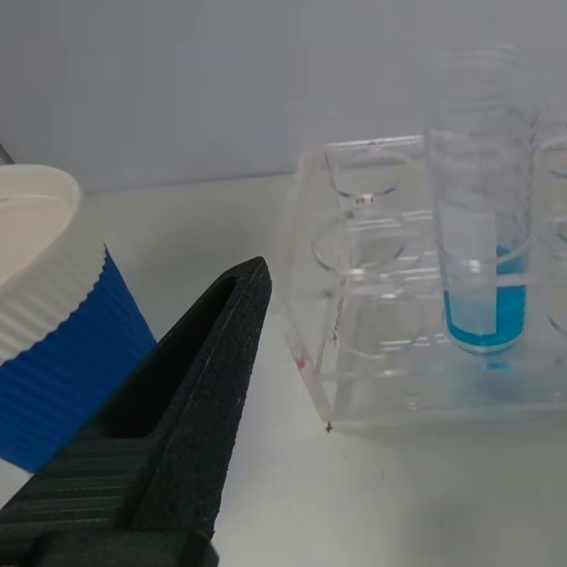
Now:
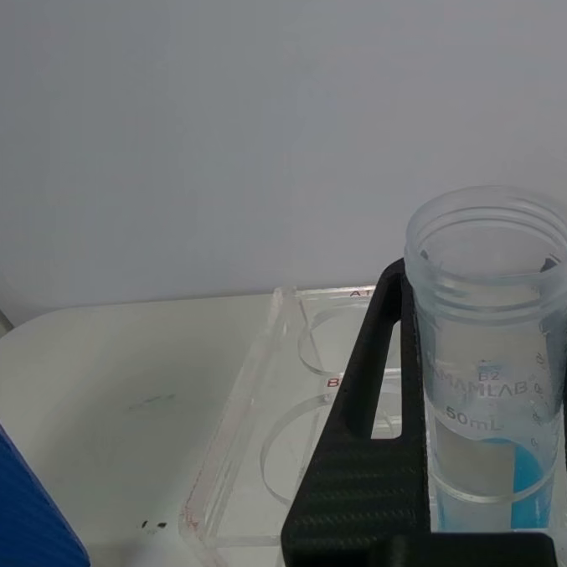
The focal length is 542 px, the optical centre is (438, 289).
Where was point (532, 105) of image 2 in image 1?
out of view
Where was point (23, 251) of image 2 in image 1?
[54, 137]
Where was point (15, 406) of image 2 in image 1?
hidden
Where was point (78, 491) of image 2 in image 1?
hidden
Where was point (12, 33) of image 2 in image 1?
out of view
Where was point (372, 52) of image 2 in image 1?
out of view
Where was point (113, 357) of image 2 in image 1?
[146, 231]
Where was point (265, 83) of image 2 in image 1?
out of view
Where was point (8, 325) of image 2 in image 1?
hidden
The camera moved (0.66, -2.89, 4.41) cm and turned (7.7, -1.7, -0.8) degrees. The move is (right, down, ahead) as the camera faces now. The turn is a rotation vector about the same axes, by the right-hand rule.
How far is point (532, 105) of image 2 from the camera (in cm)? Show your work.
Same point in image 1: out of view, so can't triangulate
Depth by eye ≈ 23.0 cm
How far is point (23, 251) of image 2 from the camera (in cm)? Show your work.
Same point in image 1: (54, 137)
Lens distortion: too large to triangulate
Depth by eye ≈ 28.6 cm
